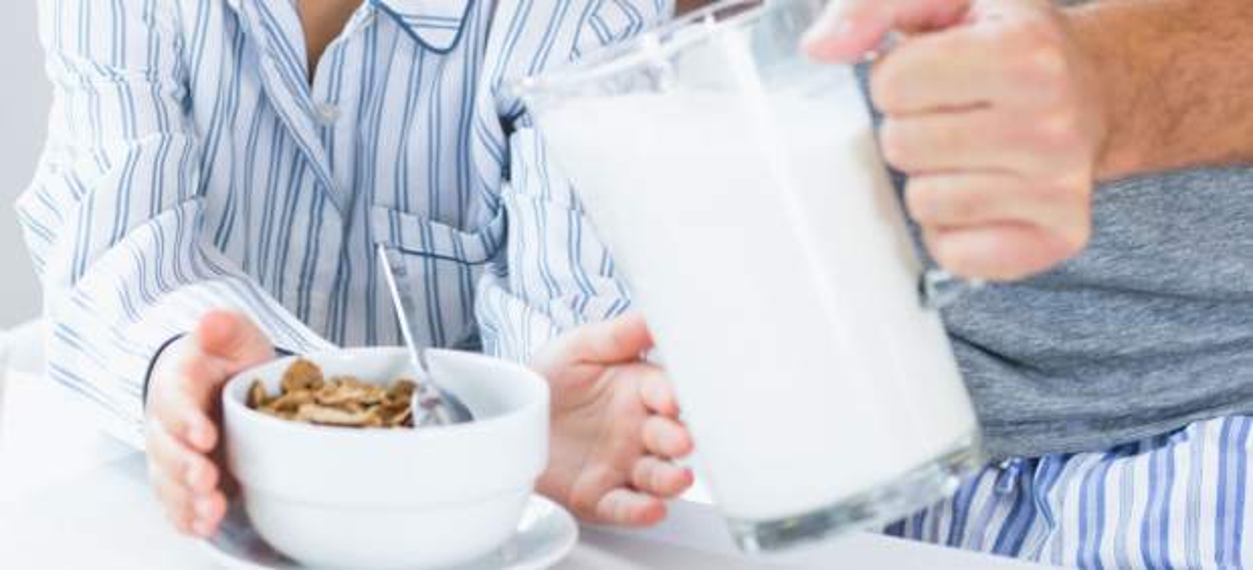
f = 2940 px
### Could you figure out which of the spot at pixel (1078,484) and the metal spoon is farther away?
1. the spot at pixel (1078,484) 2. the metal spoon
1. the spot at pixel (1078,484)

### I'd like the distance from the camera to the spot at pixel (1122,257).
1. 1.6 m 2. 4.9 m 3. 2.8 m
1. 1.6 m

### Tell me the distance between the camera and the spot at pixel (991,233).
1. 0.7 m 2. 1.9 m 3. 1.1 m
3. 1.1 m

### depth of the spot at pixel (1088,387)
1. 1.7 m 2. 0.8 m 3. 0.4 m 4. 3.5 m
1. 1.7 m

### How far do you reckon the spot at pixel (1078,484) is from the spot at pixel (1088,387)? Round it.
0.1 m

